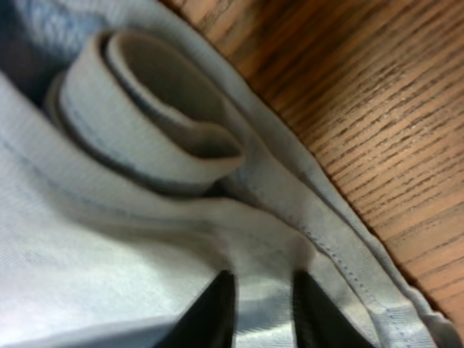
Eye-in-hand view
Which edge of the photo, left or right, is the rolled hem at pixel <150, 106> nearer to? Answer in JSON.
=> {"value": "left"}
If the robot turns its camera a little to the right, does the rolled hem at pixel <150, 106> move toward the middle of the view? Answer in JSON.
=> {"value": "no"}
